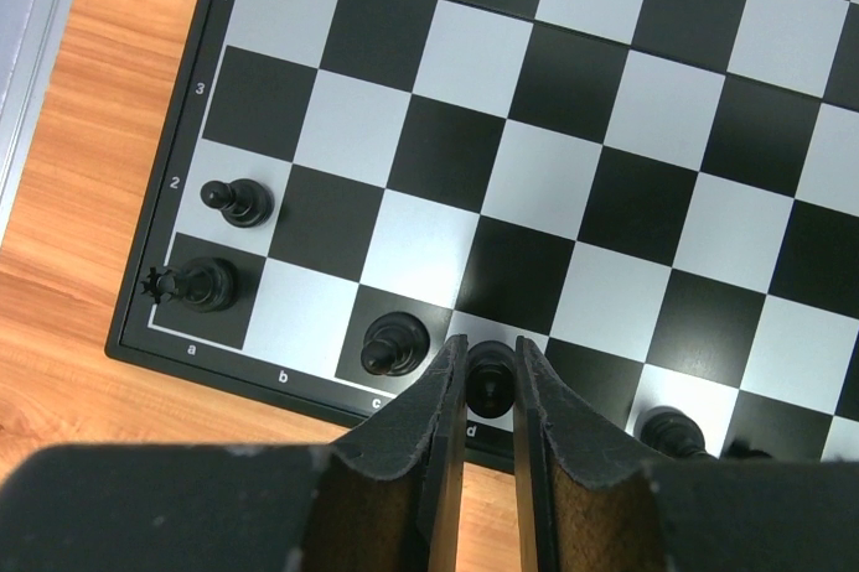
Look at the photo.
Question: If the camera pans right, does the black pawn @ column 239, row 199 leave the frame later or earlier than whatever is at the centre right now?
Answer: earlier

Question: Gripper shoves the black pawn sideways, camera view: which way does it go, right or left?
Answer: left

